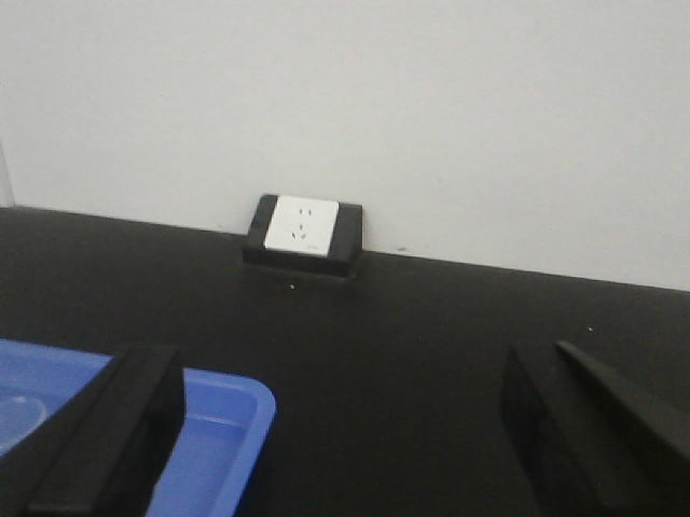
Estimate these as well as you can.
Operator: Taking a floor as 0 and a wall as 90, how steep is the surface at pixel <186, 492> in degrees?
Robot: 1 degree.
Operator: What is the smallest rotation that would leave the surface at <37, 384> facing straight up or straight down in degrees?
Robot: 64 degrees.
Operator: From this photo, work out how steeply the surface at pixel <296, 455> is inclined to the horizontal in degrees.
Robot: 0 degrees.
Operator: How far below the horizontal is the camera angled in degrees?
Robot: 27 degrees.
